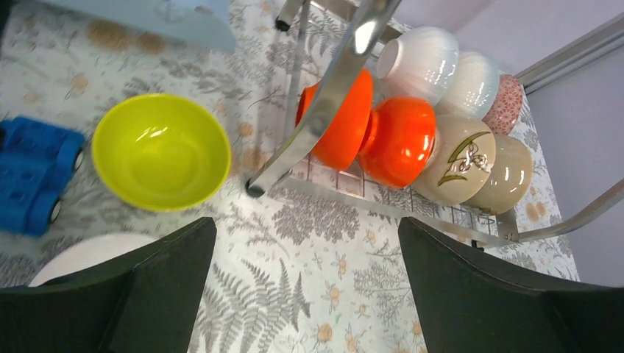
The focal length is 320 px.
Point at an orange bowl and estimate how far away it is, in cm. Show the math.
Pixel: (399, 139)
Edge pixels: (385, 185), (411, 97)
Apparent span = √((411 − 385)² + (185 − 97)²) = 92 px
Actual span ≈ 10.1 cm
Depth = focal length × actual span ÷ apparent span = 320 × 10.1 ÷ 92 = 35.1 cm
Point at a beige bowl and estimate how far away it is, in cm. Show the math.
Pixel: (451, 179)
Edge pixels: (441, 204), (472, 119)
Apparent span = √((472 − 441)² + (204 − 119)²) = 90 px
Actual span ≈ 10.5 cm
Depth = focal length × actual span ÷ apparent span = 320 × 10.5 ÷ 90 = 37.3 cm
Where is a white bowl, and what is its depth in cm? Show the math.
Pixel: (416, 62)
Edge pixels: (379, 57), (455, 69)
Apparent span = √((455 − 379)² + (69 − 57)²) = 77 px
Actual span ≈ 9.7 cm
Depth = focal length × actual span ÷ apparent span = 320 × 9.7 ÷ 77 = 40.3 cm
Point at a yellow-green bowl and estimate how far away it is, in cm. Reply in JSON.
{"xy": [161, 143], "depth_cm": 31.9}
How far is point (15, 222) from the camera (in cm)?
23.3
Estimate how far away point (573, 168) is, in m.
0.72
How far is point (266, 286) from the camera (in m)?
0.34
